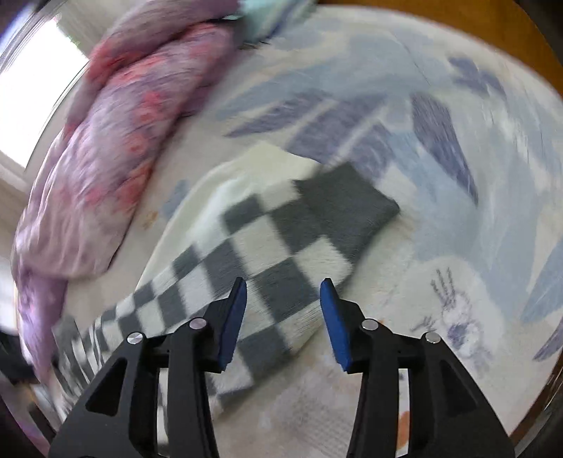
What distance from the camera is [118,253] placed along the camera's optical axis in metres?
0.32

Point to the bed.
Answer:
(457, 211)

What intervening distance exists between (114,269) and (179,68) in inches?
16.72

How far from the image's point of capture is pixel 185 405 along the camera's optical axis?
42 millimetres

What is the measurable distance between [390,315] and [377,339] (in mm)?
101

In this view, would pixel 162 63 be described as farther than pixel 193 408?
Yes

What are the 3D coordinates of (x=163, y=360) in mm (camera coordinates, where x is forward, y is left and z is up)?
(65, 44, -49)

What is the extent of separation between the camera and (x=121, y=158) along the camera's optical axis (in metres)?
0.31

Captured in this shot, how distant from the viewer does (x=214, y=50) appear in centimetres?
36.5

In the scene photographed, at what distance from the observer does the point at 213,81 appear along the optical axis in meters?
0.39

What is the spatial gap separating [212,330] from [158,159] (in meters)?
0.39

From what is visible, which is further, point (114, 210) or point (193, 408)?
point (114, 210)

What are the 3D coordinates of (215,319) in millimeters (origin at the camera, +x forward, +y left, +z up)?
(85, 27, -37)

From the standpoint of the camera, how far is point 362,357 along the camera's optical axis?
0.06 metres

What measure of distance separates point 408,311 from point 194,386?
6.50 inches

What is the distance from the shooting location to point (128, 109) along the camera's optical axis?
0.986 feet

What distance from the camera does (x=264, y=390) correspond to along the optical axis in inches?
6.60

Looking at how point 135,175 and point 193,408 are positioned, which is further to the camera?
point 135,175
